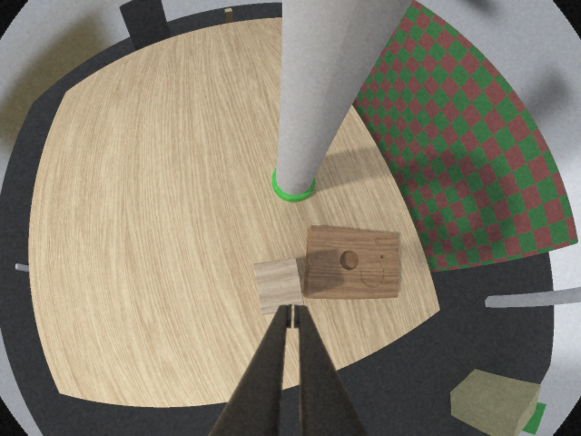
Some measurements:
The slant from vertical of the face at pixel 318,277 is 90 degrees.
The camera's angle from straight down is 17 degrees.
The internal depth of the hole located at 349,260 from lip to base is 0.019 m.
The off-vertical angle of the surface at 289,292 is 90 degrees.
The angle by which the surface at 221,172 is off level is 0 degrees.
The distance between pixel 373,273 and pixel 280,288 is 0.215 m.
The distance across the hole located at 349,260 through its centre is 0.037 m.
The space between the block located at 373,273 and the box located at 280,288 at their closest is 0.022 m.
